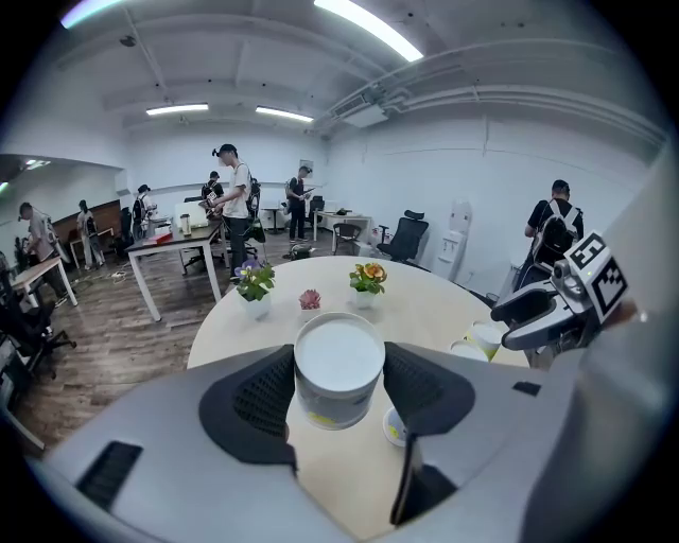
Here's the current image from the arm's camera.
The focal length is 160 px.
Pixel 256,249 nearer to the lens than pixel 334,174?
yes
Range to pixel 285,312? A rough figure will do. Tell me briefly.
Roughly 0.4 m from the viewpoint.
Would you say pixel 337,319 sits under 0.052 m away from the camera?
no
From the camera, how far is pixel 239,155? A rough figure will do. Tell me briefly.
Looks like 3.2 m.
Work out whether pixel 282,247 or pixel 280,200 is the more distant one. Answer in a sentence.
It's pixel 280,200.
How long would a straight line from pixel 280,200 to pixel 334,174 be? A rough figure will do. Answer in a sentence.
It comes to 1.8 m.
